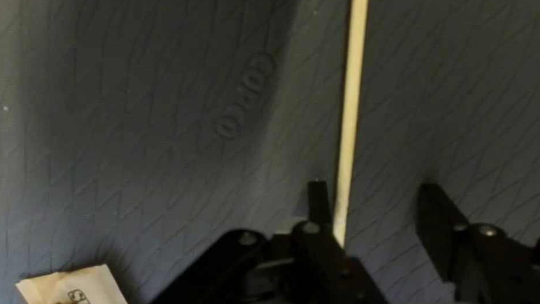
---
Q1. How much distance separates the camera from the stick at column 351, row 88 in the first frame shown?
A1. 15.5 centimetres

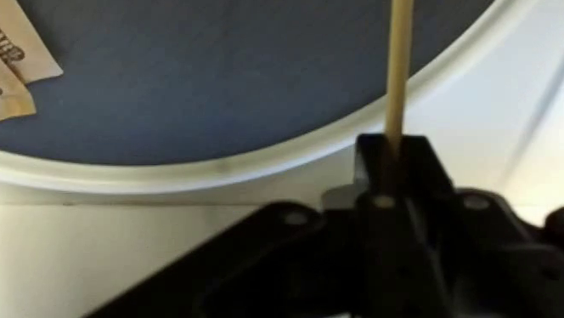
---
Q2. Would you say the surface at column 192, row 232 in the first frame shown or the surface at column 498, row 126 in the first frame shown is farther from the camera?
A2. the surface at column 192, row 232 in the first frame shown

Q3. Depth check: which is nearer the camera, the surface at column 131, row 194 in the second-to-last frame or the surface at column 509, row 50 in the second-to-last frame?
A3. the surface at column 509, row 50 in the second-to-last frame

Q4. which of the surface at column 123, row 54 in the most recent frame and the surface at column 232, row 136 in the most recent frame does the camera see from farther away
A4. the surface at column 232, row 136 in the most recent frame

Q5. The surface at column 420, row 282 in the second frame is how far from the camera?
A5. 9.6 centimetres

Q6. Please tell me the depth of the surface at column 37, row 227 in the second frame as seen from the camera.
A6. 42.2 centimetres

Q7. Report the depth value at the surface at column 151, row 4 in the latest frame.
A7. 31.0 centimetres

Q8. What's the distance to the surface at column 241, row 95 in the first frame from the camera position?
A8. 16.1 centimetres

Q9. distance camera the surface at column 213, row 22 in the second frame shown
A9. 32.2 centimetres

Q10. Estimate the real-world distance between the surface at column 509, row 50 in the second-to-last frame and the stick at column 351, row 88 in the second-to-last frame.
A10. 5.5 centimetres

